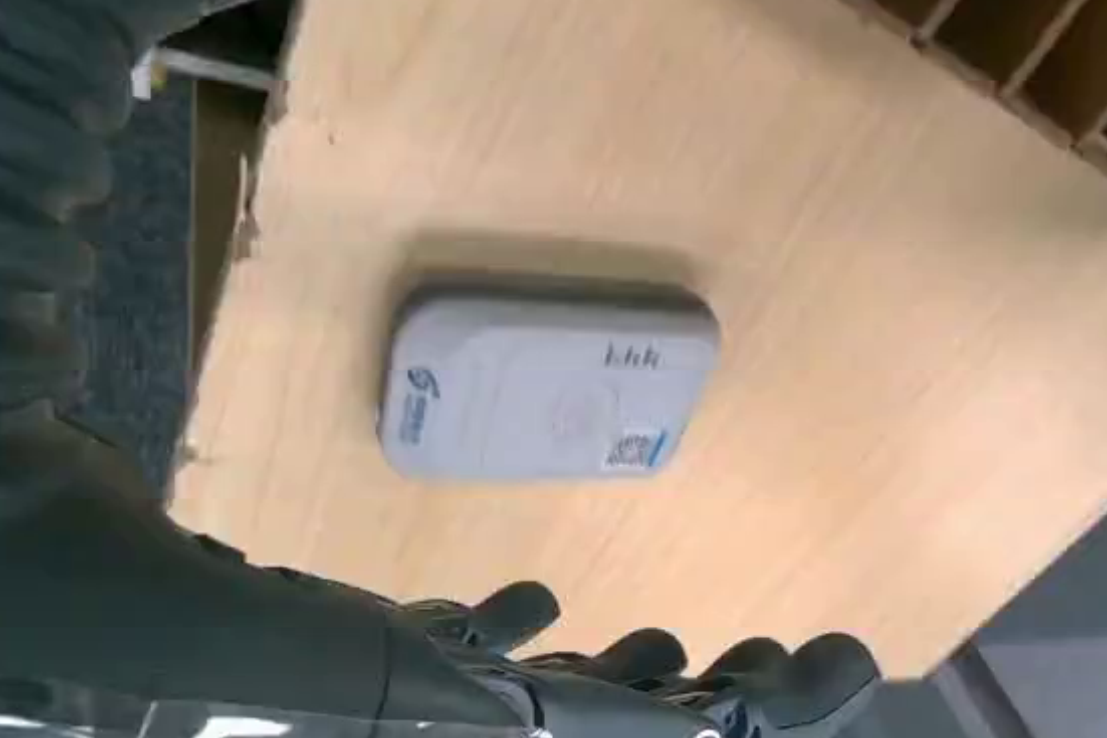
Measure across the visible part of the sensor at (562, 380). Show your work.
True size ≈ 12.6 cm
Endpoints: (385, 372), (704, 387)
Size in the image = √((704 − 385)² + (387 − 372)²) = 319 px
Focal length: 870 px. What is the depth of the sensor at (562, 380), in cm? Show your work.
Depth = focal length × true size / size in the image = 870 × 12.6 / 319 = 34.4 cm
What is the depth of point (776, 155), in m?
0.33
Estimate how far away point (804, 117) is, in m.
0.32
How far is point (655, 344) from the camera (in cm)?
33.4
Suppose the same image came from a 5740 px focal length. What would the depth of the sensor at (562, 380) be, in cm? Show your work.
Depth = focal length × true size / size in the image = 5740 × 12.6 / 319 = 226.7 cm
